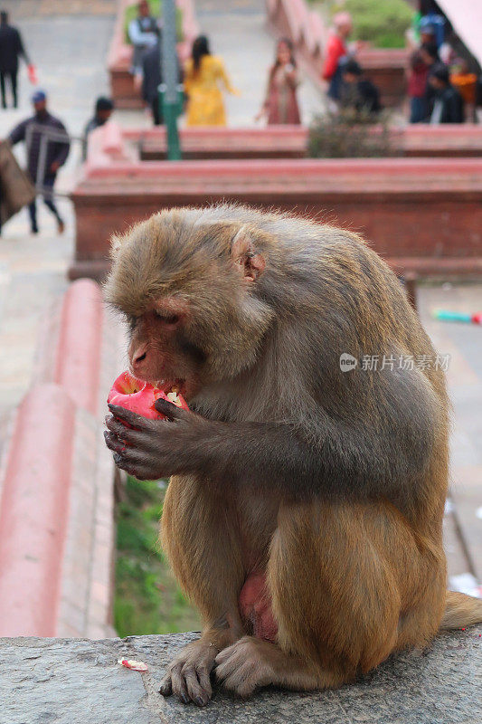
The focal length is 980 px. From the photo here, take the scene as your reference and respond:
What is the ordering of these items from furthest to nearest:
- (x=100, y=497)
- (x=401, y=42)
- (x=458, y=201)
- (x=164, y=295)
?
(x=401, y=42)
(x=458, y=201)
(x=100, y=497)
(x=164, y=295)

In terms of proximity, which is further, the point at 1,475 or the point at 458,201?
the point at 458,201

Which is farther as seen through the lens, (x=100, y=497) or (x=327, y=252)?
(x=100, y=497)

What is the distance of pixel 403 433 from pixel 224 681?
1.01 meters

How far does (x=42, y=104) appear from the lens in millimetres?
13367

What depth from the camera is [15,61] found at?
20.0 metres

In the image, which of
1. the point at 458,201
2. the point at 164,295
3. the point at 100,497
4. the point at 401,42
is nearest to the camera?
the point at 164,295

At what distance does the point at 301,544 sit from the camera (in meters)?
3.03

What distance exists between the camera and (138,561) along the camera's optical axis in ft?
22.2

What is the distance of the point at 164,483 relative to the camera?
7.75 metres

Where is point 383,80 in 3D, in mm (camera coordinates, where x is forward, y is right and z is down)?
(20891, 3044, -6001)

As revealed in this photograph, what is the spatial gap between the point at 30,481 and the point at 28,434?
55 cm

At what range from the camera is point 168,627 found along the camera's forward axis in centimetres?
614

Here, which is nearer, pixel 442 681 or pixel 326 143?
pixel 442 681

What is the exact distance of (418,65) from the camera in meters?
17.4

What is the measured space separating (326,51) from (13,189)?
11.0m

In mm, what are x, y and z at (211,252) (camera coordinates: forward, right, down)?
(3076, -94, -345)

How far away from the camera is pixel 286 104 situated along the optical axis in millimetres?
14648

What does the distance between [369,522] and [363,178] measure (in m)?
8.26

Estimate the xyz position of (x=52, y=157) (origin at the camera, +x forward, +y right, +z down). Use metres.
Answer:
(13.53, -2.60, -2.81)

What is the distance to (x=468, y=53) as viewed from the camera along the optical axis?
1997cm

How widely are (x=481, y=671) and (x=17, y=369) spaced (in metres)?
7.12

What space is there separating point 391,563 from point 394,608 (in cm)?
15
